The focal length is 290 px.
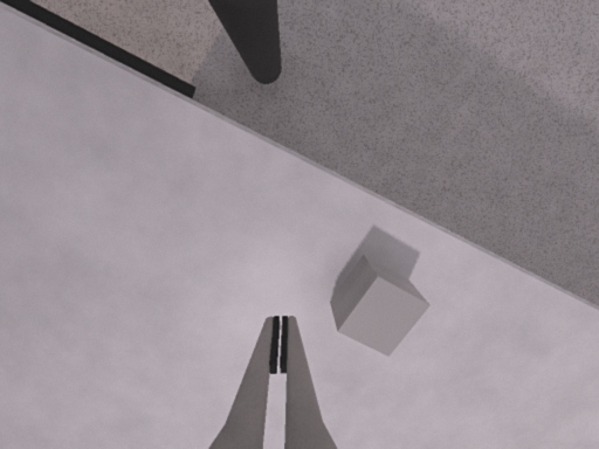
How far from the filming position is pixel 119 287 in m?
0.237

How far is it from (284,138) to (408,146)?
379 mm

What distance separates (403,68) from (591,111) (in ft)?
1.975

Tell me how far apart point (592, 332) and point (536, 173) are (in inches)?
33.86

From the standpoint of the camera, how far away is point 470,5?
78.5cm

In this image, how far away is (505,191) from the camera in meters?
0.944

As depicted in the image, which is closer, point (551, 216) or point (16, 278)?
point (16, 278)

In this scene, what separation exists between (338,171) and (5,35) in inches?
30.82

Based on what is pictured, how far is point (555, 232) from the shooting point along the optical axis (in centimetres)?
99.5

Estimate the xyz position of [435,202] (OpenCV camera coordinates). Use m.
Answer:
(0.443, -0.070, 0.946)

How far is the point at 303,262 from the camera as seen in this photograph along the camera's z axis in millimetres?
238

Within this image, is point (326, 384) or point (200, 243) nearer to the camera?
point (200, 243)

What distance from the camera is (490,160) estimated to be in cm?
91.3

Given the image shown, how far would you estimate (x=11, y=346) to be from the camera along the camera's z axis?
0.249 metres

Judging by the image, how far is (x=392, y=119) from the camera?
0.864 meters

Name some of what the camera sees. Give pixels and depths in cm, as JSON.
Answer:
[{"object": "block", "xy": [377, 306], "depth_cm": 20.8}]

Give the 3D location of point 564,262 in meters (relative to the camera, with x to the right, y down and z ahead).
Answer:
(0.939, 0.135, 1.032)

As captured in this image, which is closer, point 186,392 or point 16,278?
point 16,278
